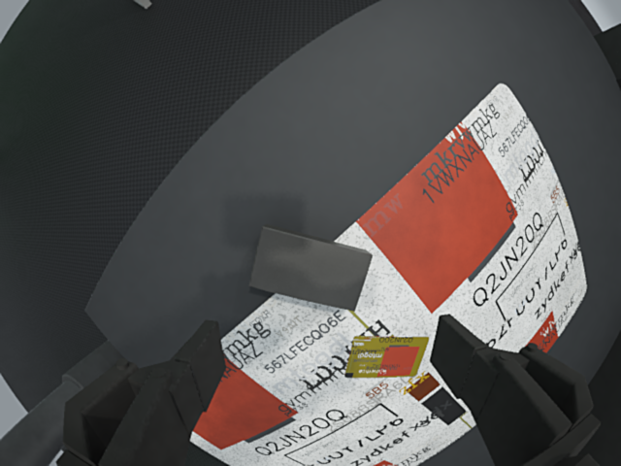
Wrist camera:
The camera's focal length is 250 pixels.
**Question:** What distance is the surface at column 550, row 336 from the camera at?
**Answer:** 24.2 centimeters

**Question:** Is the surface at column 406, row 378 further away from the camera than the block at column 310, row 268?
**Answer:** yes

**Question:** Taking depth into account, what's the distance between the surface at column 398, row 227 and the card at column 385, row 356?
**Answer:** 13.4 centimeters

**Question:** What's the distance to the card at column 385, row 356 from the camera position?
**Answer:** 22.9 centimeters

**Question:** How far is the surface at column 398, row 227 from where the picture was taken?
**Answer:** 21.4 centimeters

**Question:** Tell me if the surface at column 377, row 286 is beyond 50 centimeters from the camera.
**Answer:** no

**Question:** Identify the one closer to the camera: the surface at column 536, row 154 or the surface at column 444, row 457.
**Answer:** the surface at column 536, row 154

